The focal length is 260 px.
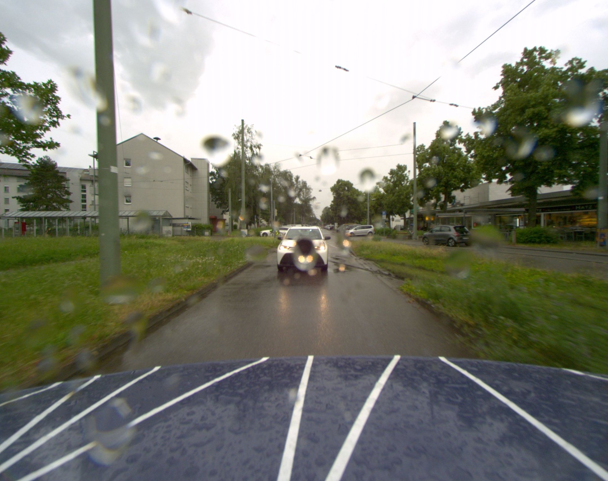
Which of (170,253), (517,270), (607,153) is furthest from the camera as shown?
(607,153)

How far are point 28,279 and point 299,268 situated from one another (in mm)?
6559

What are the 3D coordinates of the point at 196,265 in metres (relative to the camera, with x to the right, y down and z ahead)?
(-3.13, 0.71, 7.63)

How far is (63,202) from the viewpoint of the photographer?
2201 inches

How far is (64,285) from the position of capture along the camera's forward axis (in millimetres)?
5371

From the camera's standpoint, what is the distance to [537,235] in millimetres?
16328

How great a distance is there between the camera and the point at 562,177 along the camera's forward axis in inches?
542

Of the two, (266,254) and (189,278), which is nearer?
(189,278)

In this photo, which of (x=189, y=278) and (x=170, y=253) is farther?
(x=170, y=253)

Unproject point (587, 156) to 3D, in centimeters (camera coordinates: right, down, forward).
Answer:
(1630, -478, 1396)

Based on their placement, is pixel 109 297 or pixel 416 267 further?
pixel 416 267

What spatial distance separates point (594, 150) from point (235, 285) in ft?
68.7

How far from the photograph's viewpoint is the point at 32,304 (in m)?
4.13

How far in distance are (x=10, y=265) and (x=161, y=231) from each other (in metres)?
17.7

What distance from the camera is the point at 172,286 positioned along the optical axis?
241 inches

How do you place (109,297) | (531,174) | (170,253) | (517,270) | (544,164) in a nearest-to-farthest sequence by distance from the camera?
1. (109,297)
2. (517,270)
3. (170,253)
4. (544,164)
5. (531,174)

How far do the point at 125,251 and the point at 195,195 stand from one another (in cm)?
3153

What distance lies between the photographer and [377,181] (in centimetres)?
4873

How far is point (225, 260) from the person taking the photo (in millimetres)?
9893

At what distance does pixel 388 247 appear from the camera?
42.8 feet

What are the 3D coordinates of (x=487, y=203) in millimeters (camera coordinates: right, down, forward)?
(20457, -4117, 27732)

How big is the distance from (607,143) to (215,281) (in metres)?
19.6

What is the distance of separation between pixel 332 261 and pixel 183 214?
33.6 metres
